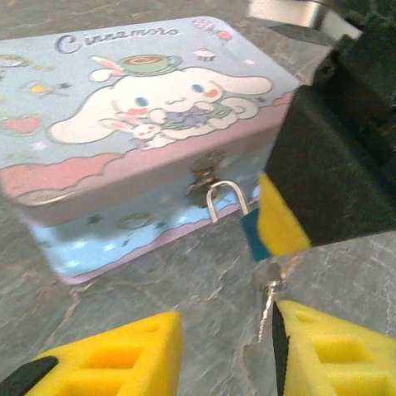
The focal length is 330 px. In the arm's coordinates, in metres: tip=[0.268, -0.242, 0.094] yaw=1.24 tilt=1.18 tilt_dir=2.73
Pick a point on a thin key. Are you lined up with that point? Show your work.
Thin key: pixel (267, 304)
Where the gripper would land if it went straight down: (197, 383)
Offset right in the image ≈ 0.038 m
Offset up in the image ≈ 0.041 m
Image right, in the arm's axes = (cos(yaw), sin(yaw)) = (cos(1.24), sin(1.24)) = (0.325, 0.946)
Image up, in the arm's axes = (-sin(yaw), cos(yaw)) = (-0.946, 0.325)
Move = offset right * image right + offset up * image up = 0.038 * (0.325, 0.946) + 0.041 * (-0.946, 0.325) = (-0.026, 0.049) m
New position = tip + move = (0.268, -0.242) + (-0.026, 0.049) = (0.242, -0.193) m
Length of the move = sqrt((-0.026)^2 + 0.049^2) = 0.055 m
Lined up (within 0.02 m)? 0.055 >= 0.02, so no
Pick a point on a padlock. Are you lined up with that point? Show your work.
Padlock: pixel (251, 233)
Where the gripper would land if it went straight down: (197, 383)
Offset right in the image ≈ 0.019 m
Offset up in the image ≈ 0.058 m
Image right, in the arm's axes = (cos(yaw), sin(yaw)) = (cos(1.24), sin(1.24)) = (0.325, 0.946)
Image up, in the arm's axes = (-sin(yaw), cos(yaw)) = (-0.946, 0.325)
Move = offset right * image right + offset up * image up = 0.019 * (0.325, 0.946) + 0.058 * (-0.946, 0.325) = (-0.049, 0.037) m
New position = tip + move = (0.268, -0.242) + (-0.049, 0.037) = (0.219, -0.205) m
Length of the move = sqrt((-0.049)^2 + 0.037^2) = 0.061 m
Lined up (within 0.02 m)? 0.061 >= 0.02, so no
